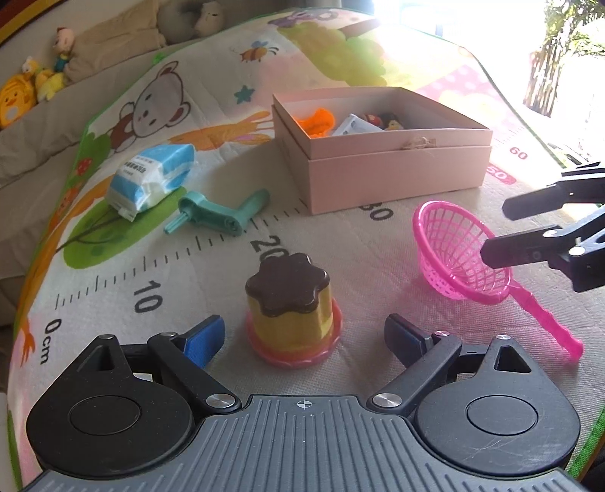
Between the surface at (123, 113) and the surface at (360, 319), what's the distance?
The real-world distance between the surface at (123, 113) and the surface at (360, 319) is approximately 79 centimeters.
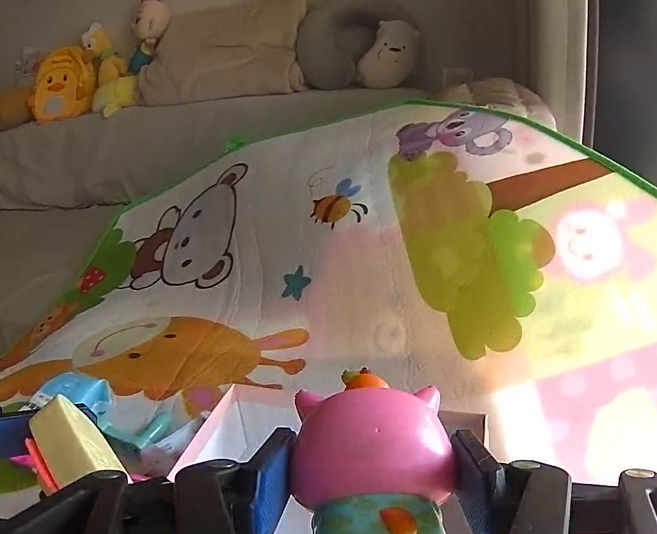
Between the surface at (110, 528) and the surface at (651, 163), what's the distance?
The real-world distance between the surface at (110, 528) and the surface at (651, 163) is approximately 117 centimeters.
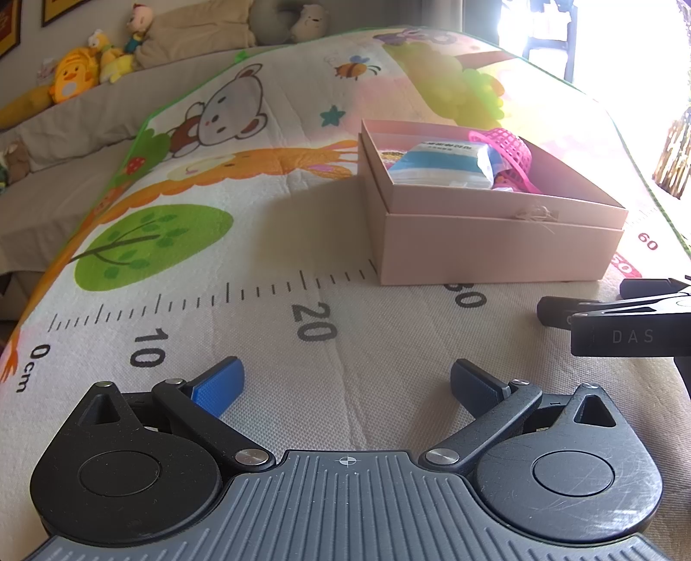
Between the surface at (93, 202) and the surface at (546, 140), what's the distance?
The real-world distance between the surface at (93, 202) and the surface at (546, 140) is approximately 93 centimeters.
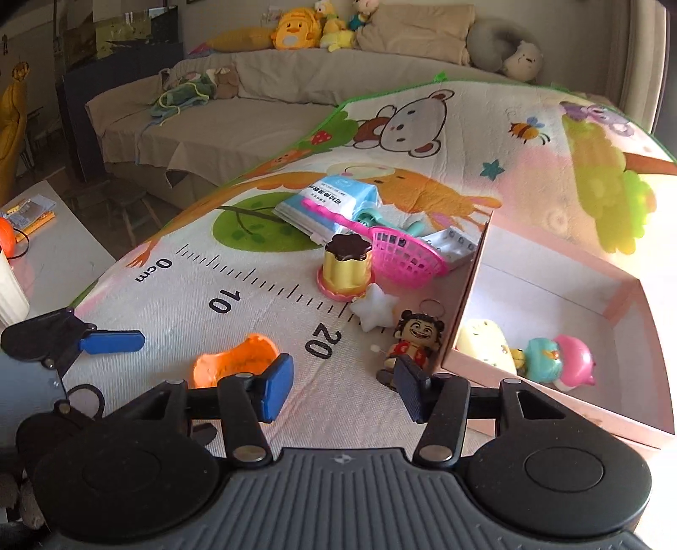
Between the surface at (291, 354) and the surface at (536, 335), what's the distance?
The real-world distance between the surface at (291, 354) and the surface at (536, 335) is approximately 23 centimeters.
